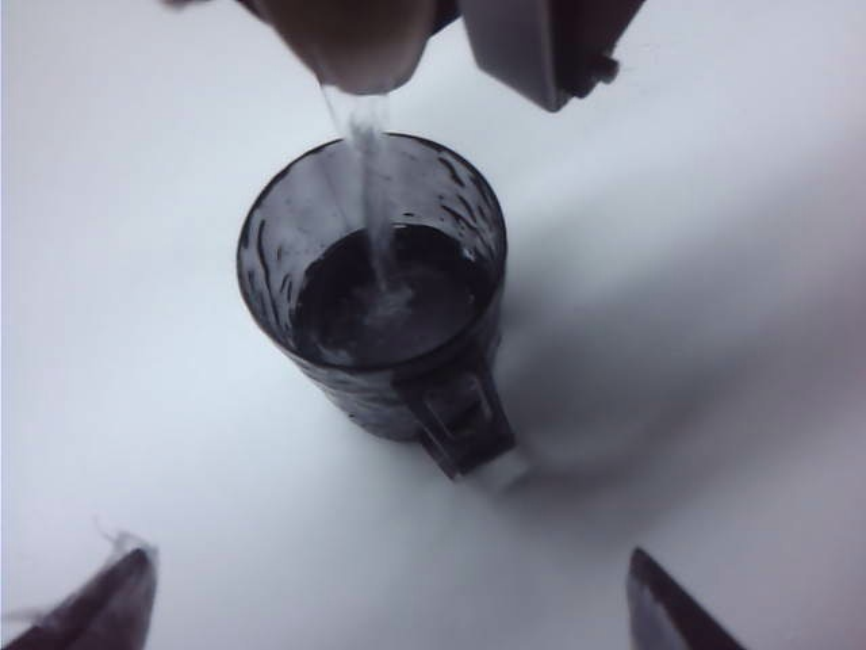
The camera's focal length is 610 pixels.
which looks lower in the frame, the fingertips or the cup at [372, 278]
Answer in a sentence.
The fingertips are lower in the frame.
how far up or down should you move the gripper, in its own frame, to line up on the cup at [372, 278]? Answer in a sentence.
You'd move 2.2 cm down.
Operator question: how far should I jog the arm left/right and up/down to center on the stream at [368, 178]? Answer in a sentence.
That's 1.7 cm left and 2.5 cm up.
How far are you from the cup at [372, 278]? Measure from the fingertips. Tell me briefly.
Roughly 16.1 cm.
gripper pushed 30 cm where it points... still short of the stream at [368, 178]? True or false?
False.
